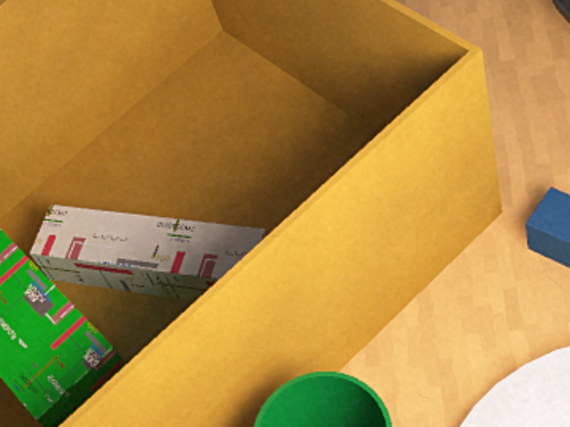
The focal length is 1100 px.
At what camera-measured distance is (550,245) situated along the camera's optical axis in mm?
729

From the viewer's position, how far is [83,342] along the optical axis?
666 millimetres

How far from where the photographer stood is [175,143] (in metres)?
0.867

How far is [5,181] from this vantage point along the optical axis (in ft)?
2.776

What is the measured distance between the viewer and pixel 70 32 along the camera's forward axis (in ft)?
2.654

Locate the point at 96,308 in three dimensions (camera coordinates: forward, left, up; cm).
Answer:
(79.7, 13.7, -6.9)

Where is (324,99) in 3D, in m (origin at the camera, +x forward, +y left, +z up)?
(0.858, -0.031, 0.089)

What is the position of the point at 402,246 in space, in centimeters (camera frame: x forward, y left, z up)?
(69.8, -7.3, -2.0)

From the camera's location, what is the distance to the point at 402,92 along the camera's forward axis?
743mm

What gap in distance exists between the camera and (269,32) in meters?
0.848

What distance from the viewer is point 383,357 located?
28.77 inches

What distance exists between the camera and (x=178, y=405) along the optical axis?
0.618 m
